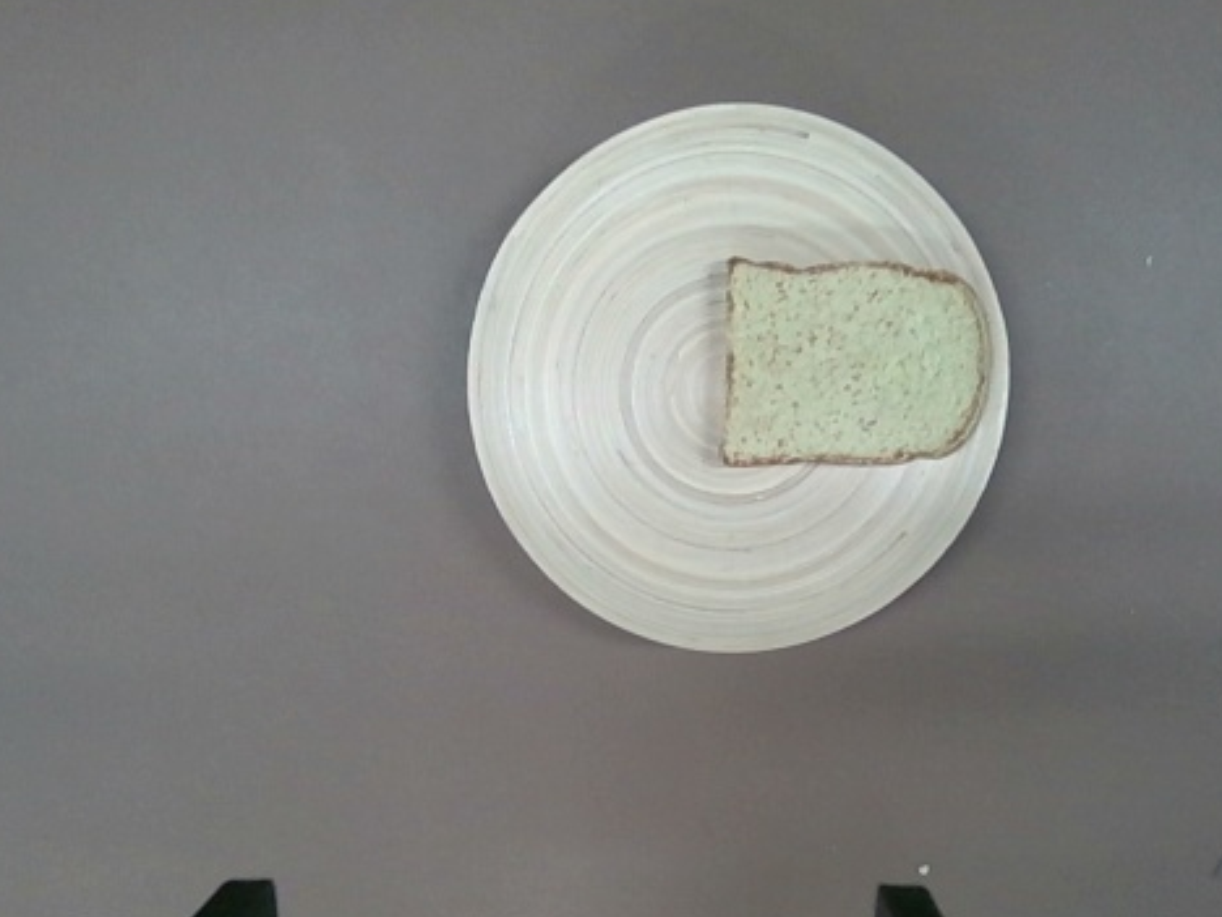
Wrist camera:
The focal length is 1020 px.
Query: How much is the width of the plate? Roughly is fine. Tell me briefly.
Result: Something like 30 centimeters.
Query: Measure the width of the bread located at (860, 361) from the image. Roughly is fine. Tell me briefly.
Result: Best guess: 14 centimeters.
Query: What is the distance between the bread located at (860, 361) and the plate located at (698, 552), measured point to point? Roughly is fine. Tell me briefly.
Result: About 14 centimeters apart.
